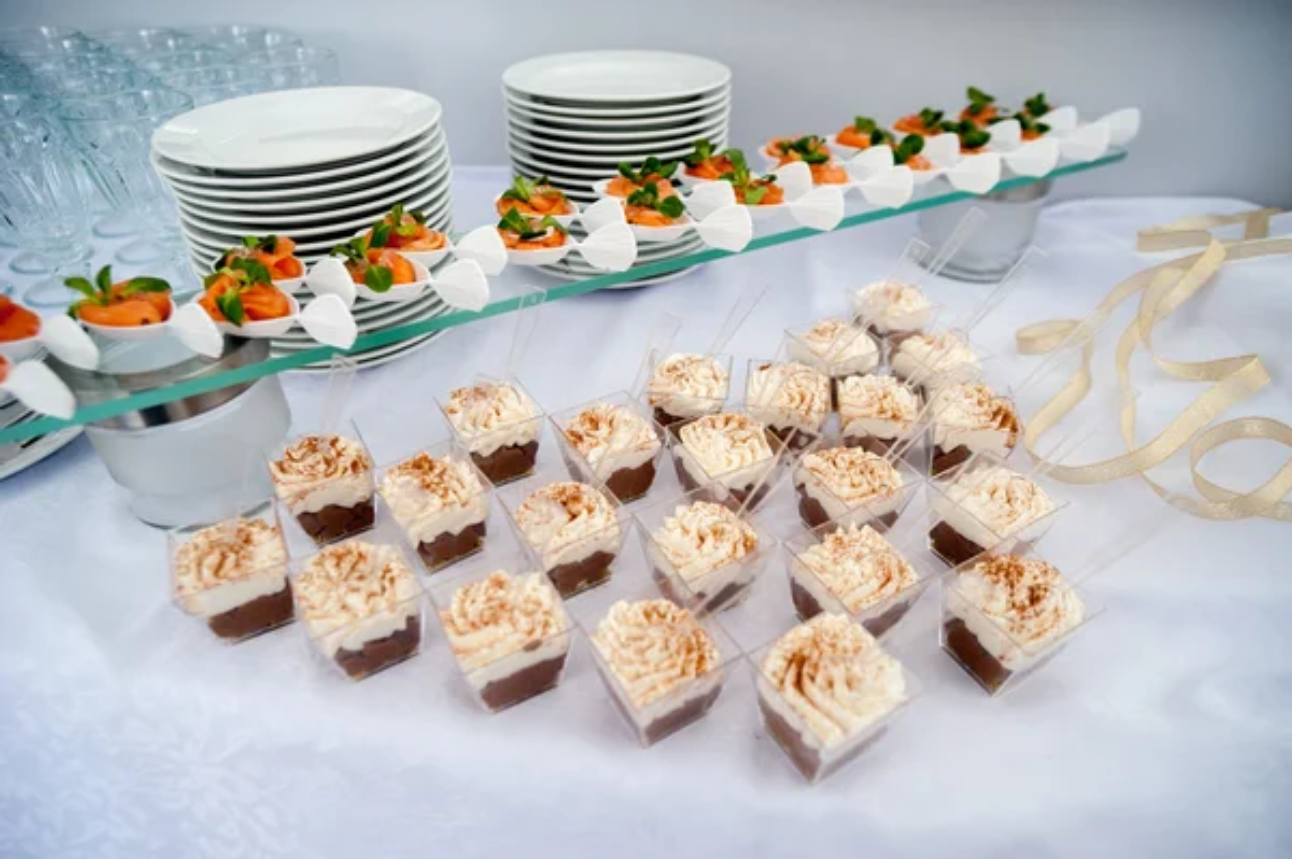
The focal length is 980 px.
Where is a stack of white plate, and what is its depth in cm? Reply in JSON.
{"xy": [309, 179], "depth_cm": 56.3}
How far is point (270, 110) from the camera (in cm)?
66.6
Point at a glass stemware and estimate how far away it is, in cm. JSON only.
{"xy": [130, 162], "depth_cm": 70.2}
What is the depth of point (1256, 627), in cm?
52.2
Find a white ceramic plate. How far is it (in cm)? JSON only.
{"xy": [311, 184], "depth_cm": 56.8}
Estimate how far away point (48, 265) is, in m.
0.74
